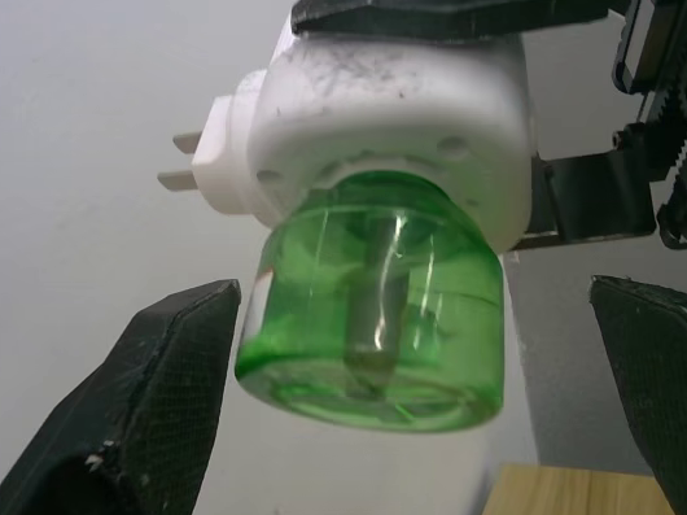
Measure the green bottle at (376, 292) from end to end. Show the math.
Physical span ≈ 4.5 cm
Opposite edges: (365, 428), (387, 173)
Span in the image = √((387 − 365)² + (428 − 173)²) = 256 px
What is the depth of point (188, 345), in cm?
7.5
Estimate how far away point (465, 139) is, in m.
0.082
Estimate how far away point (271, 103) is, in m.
0.087
